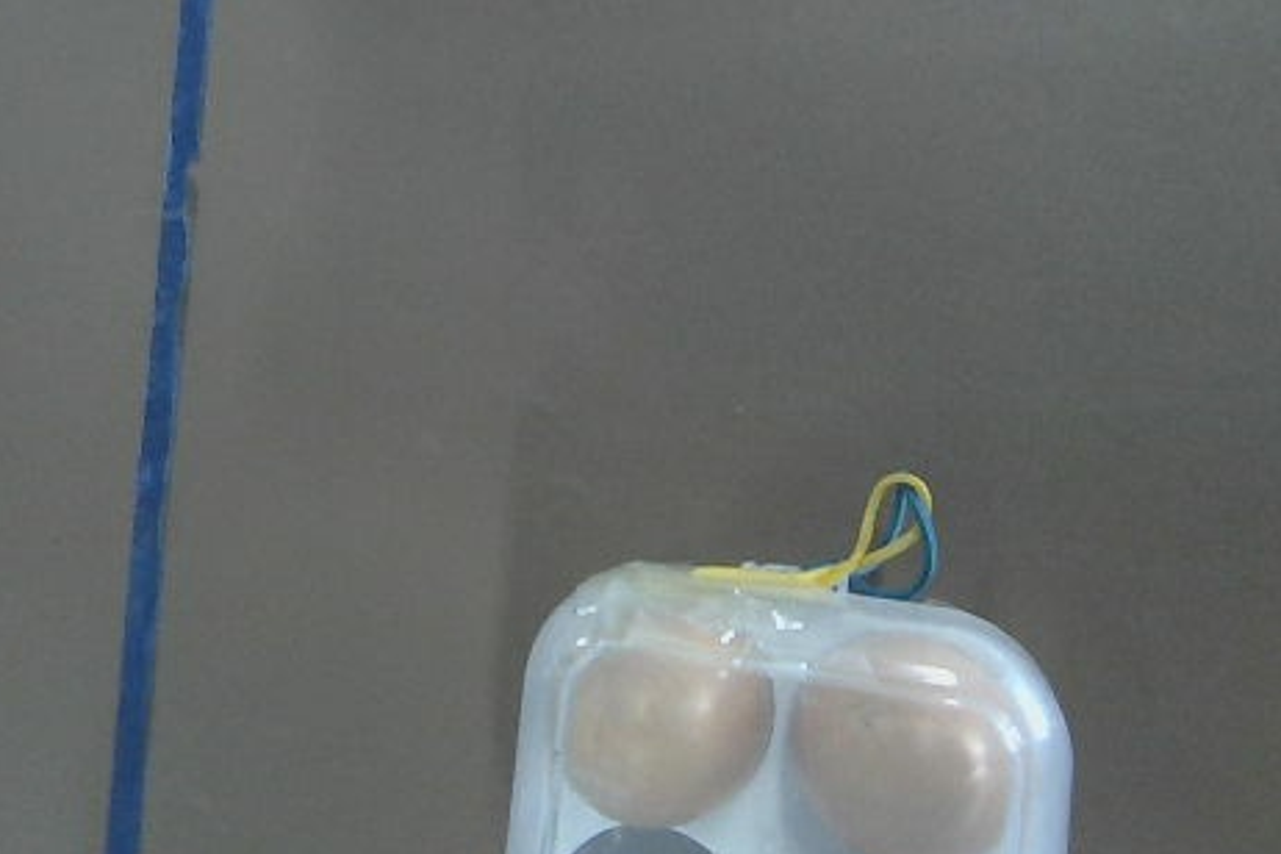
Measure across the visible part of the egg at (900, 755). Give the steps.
Real size ~ 3.9 cm
Edges: (794, 755), (1013, 755)
Size in the image = 1013 - 794 = 219 px
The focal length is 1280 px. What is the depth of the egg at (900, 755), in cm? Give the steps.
Distance from the camera = focal length * real size / size in the image = 1280 * 3.9 / 219 = 22.8 cm
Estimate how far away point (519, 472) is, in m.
0.318
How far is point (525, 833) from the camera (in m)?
0.270
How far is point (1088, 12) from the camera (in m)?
0.295
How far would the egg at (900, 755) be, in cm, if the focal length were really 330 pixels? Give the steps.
Distance from the camera = focal length * real size / size in the image = 330 * 3.9 / 219 = 5.9 cm
